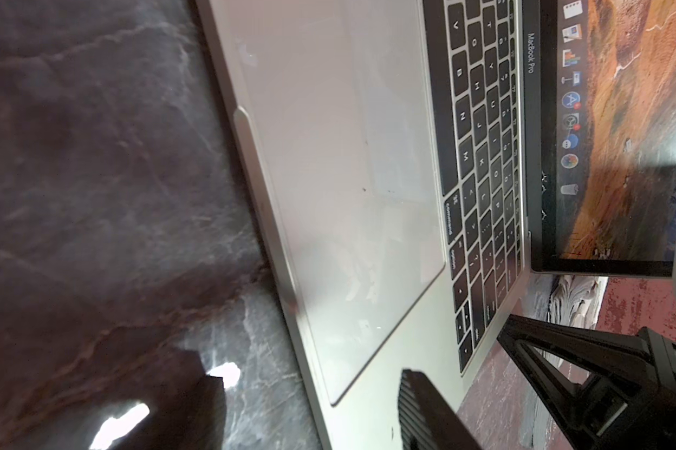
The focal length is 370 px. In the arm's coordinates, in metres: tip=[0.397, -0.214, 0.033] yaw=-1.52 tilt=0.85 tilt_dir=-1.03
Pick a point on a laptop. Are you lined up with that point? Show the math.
Laptop: at (331, 87)
Spot straight below the gripper: (265, 359)
Error right in the image ≈ 0.020 m
Error up in the image ≈ 0.075 m
Image right, in the arm's axes = (cos(yaw), sin(yaw)) = (cos(-1.52), sin(-1.52)) = (0.051, -0.999)
Image up, in the arm's axes = (-sin(yaw), cos(yaw)) = (0.999, 0.051)
Move = error right · image right + error up · image up = 0.020 · (0.051, -0.999) + 0.075 · (0.999, 0.051) = (0.076, -0.016) m
Target = tip + move = (0.397, -0.214) + (0.076, -0.016) = (0.473, -0.230) m
Distance to move = √(0.076² + (-0.016)²) = 0.078 m
Lined up (within 0.02 m)? 0.078 ≥ 0.02, so no
